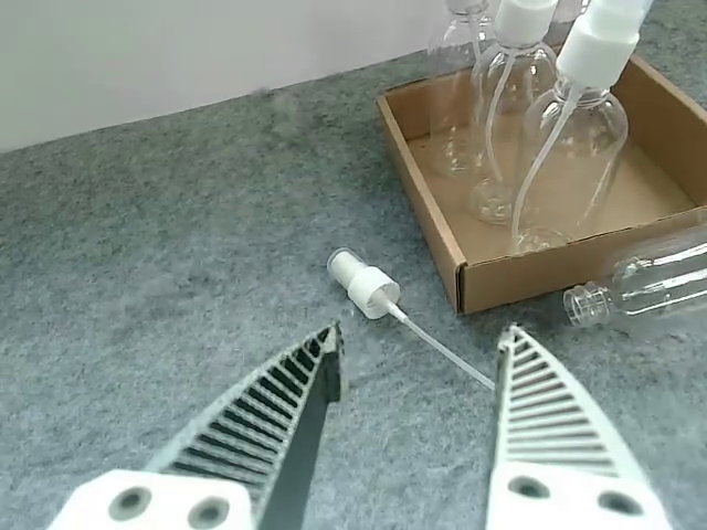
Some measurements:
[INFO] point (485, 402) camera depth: 22.3 centimetres.
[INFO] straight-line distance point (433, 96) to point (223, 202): 15.5 centimetres.
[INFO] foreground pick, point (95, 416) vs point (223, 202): Point (95, 416).
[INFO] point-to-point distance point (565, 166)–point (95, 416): 25.4 centimetres.
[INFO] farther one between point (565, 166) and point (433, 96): Point (433, 96).
